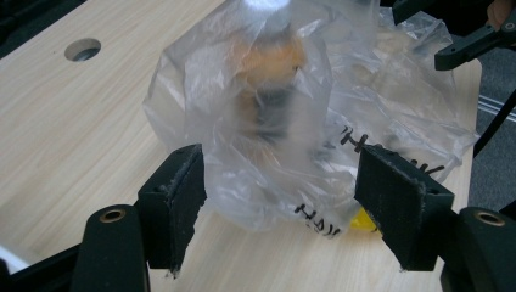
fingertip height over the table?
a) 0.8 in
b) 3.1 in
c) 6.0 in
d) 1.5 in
c
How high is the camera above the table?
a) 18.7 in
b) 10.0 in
b
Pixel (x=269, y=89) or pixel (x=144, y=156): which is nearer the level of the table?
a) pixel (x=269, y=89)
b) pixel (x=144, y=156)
b
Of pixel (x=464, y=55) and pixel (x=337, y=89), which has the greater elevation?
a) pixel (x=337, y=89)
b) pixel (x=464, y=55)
b
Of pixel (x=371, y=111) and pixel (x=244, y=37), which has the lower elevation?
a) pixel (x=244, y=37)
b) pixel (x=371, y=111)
b
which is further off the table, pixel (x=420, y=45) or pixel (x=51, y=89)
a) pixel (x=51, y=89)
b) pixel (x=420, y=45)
b
